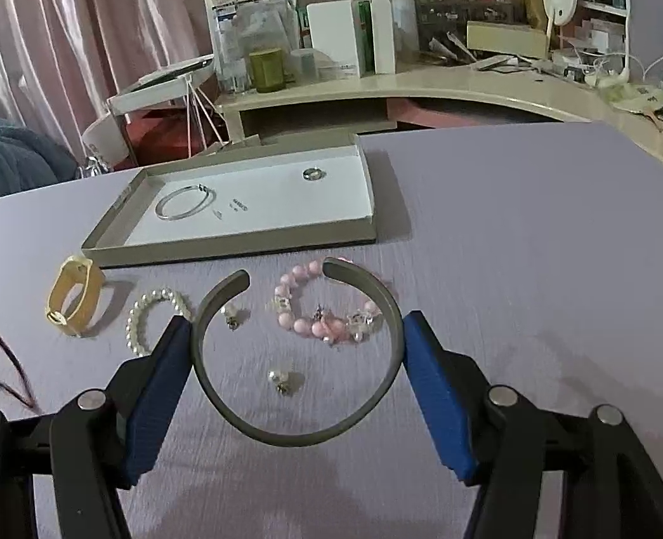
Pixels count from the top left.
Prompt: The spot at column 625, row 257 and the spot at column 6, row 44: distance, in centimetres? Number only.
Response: 170.6

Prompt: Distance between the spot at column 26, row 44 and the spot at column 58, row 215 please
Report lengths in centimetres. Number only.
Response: 96.8

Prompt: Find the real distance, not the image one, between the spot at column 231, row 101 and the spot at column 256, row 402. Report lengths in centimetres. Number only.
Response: 73.4

